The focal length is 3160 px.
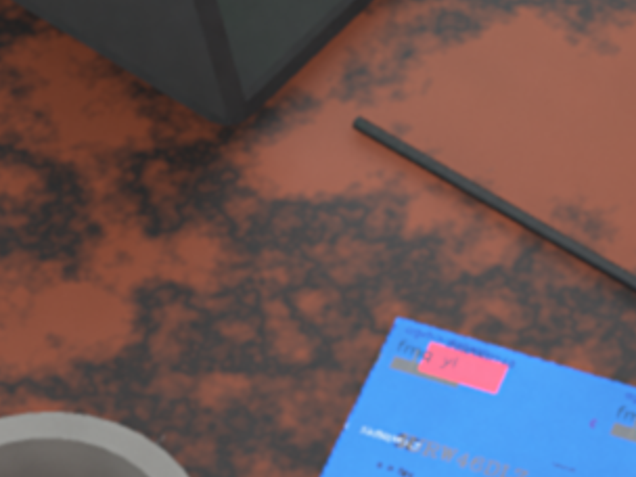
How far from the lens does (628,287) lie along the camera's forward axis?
894 mm

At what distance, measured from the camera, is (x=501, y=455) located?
83.2 centimetres

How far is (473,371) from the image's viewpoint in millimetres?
848

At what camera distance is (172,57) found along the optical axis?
92.1 centimetres

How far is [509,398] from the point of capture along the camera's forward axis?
842mm

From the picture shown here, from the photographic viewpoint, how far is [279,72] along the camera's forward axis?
0.940 m

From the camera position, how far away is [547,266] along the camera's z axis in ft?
2.961

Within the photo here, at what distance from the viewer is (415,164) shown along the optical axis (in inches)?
36.46
